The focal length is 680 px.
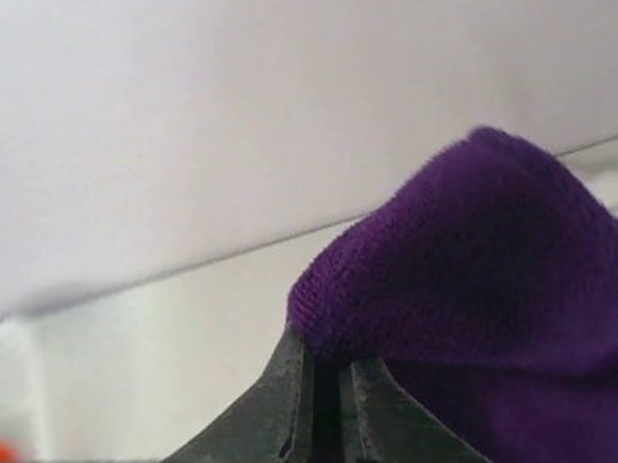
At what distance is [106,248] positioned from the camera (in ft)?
2.613

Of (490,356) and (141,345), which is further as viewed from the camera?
(141,345)

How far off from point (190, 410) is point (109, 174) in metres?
0.260

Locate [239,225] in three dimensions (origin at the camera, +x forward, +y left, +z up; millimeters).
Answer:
(766, 77, 6)

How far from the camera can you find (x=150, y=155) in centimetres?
66.9

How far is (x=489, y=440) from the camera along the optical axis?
150 millimetres

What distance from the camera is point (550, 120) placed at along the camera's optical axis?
0.640m

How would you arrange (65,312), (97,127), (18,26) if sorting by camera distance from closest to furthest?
(18,26), (97,127), (65,312)

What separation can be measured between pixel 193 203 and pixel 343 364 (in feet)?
2.077

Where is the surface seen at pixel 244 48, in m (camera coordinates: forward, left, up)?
(0.565, 0.052, 0.149)

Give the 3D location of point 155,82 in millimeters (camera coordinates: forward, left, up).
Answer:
(594, 131, 127)

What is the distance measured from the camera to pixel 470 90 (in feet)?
1.989

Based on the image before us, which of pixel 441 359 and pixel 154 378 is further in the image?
pixel 154 378

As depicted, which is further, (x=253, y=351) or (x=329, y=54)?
(x=253, y=351)

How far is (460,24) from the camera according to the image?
549 mm

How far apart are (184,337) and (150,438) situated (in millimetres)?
117

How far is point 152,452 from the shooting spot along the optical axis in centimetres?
72.2

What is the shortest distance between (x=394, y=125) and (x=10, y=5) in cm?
33.4

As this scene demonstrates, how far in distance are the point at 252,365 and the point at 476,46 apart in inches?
15.30

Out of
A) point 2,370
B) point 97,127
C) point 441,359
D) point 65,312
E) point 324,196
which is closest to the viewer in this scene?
point 441,359

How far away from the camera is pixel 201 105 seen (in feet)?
2.019

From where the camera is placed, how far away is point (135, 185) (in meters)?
0.705

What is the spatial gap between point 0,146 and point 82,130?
8.4 centimetres
